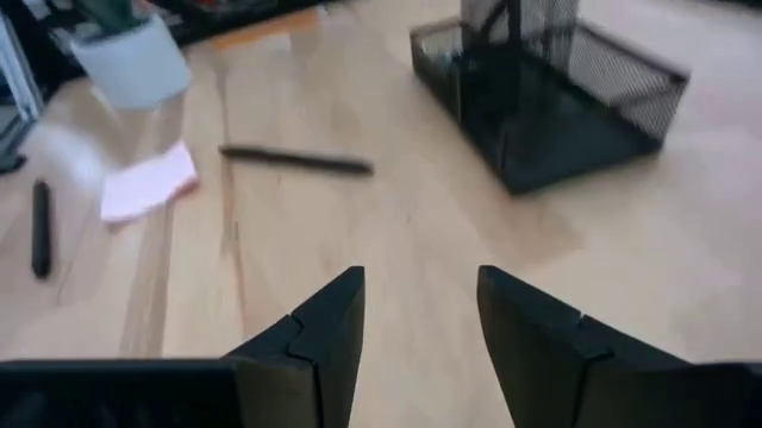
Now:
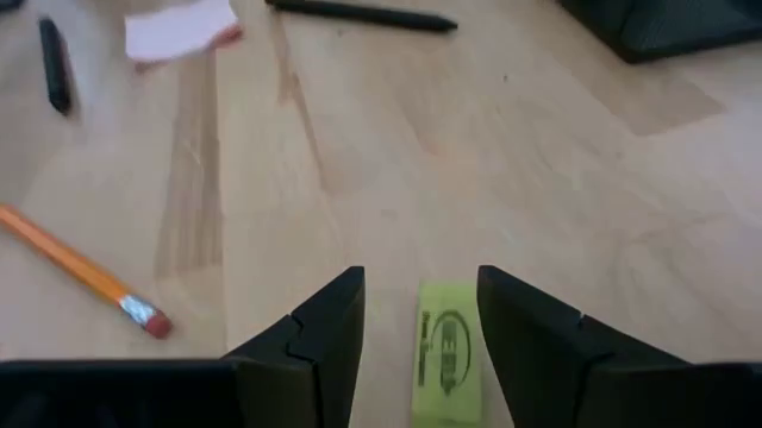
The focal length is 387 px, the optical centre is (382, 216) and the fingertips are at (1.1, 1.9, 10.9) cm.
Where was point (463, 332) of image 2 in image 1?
out of view
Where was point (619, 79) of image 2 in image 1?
[504, 211]
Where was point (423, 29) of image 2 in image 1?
[347, 172]
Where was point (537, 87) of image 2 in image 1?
[434, 226]
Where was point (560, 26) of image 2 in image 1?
[461, 163]
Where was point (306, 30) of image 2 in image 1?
[252, 179]
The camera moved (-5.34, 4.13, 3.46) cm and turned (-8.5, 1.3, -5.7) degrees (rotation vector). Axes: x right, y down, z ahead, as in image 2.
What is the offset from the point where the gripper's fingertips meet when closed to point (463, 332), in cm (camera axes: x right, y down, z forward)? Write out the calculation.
Same point in image 1: out of view, so can't triangulate
Depth by eye ≈ 12.4 cm
Right of the camera = (x - centre x) × depth / focal length = (463 - 382) × 12.4 / 387 = 2.6 cm
Down from the camera = (y - centre y) × depth / focal length = (332 - 216) × 12.4 / 387 = 3.7 cm
Offset = (right, down, depth) - fingertips = (2.6, 3.7, 12.4) - (1.1, 1.9, 10.9) = (1.5, 1.8, 1.5) cm
Between the fingers? no
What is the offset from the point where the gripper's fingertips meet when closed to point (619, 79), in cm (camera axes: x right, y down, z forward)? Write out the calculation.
Same point in image 1: (504, 211)
Lens distortion: small
Without the rotation = (504, 211) rotated by (8.5, -1.3, 5.7) degrees = (498, 165)
Disparity in x = 498 - 619 = -121 px
Pixels from centre = 498 - 382 = 116 px
Depth = (focal length × move right - pixels from centre × move ahead) / disparity = (387 × (-5.34) - 116 × 3.46) / (-121) = (-2066.58 - 401.36) / (-121) = -2467.94 / (-121) = 20.4 cm
Right of the camera ≈ 12.7 cm
Down from the camera ≈ -7.3 cm
Offset = (right, down, depth) - fingertips = (12.7, -7.3, 20.4) - (1.1, 1.9, 10.9) = (11.6, -9.2, 9.5) cm
Between the fingers? no
